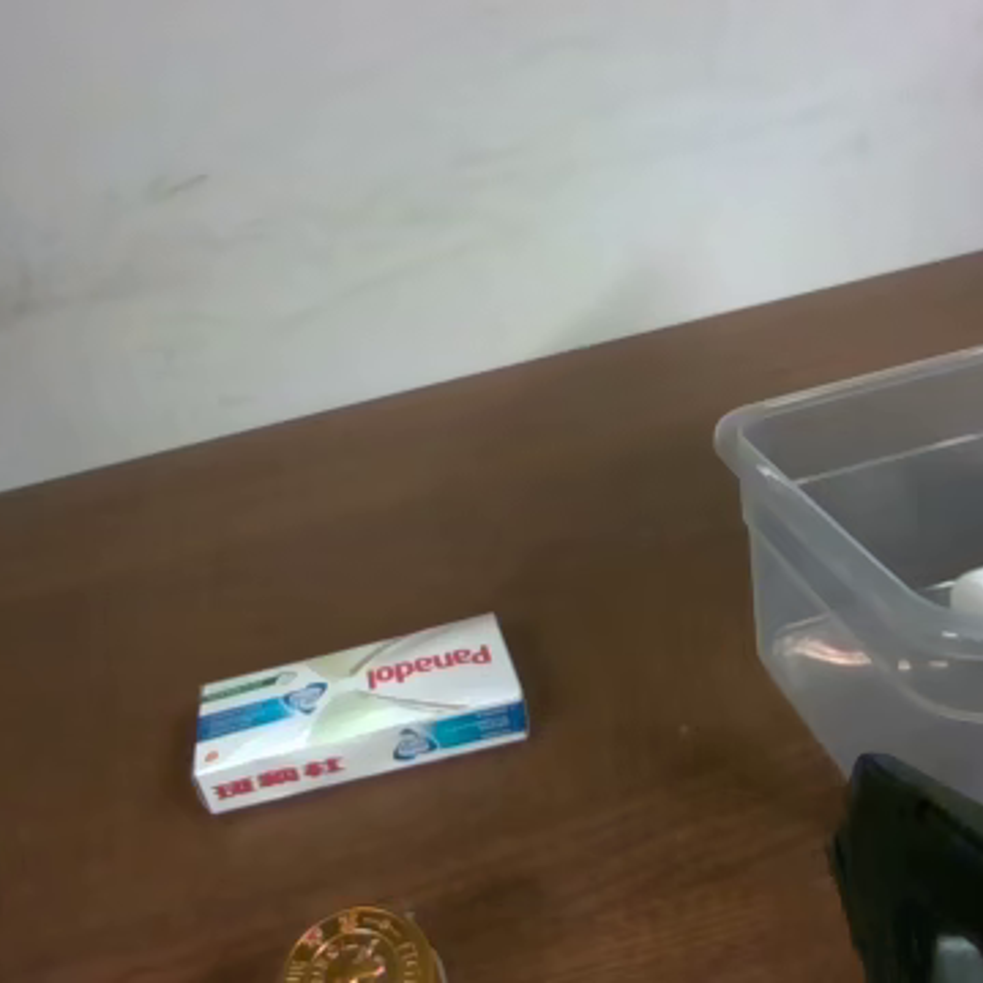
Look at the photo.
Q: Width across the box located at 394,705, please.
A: Approximately 4.7 cm.
